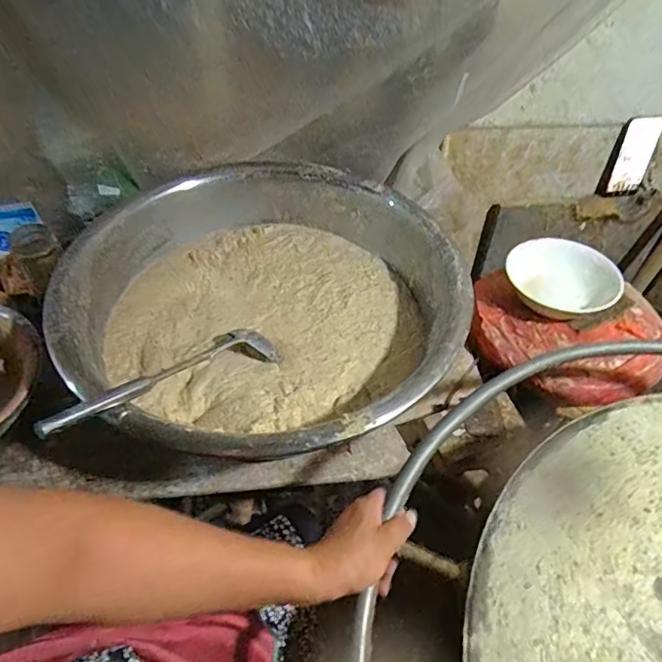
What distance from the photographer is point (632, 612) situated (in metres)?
0.415

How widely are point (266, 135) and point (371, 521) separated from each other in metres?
0.717

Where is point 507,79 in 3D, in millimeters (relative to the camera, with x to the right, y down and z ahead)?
(297, -425, 834)

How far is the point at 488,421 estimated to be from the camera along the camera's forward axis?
724 mm

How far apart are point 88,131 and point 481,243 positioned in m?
0.815

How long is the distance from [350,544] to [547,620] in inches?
6.81

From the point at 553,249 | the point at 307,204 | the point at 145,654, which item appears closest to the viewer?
the point at 145,654

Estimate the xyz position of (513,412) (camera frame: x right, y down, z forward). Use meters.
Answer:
(0.277, 0.123, 0.748)

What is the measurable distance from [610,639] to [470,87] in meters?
0.777

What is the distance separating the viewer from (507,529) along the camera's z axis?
46.2 centimetres

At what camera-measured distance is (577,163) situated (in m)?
1.009

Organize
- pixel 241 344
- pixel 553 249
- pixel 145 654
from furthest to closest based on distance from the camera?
pixel 553 249
pixel 241 344
pixel 145 654

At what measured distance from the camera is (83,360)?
694 millimetres

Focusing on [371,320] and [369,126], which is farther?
[369,126]

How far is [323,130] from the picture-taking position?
35.63 inches

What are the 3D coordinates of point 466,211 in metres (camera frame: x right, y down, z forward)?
(0.287, -0.254, 1.048)

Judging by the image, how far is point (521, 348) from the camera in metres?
0.821

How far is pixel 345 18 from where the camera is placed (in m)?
0.762

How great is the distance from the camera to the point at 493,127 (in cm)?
93.8

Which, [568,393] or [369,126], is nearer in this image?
[568,393]

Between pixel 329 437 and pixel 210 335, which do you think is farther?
pixel 210 335

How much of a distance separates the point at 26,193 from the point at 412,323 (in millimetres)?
856

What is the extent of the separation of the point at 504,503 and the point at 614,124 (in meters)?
0.840
